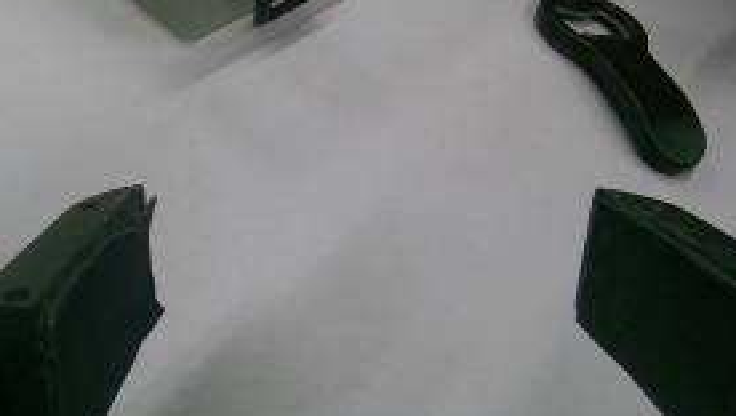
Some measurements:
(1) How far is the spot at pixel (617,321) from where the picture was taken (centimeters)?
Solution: 9.6 cm.
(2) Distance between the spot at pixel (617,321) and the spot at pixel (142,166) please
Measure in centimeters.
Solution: 12.3 cm.
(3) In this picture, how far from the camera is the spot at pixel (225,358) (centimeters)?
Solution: 13.4 cm.
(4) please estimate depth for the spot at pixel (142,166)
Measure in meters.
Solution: 0.157 m.
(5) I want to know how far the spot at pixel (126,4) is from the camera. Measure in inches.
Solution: 7.5 in.
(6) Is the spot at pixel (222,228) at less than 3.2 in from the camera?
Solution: No.
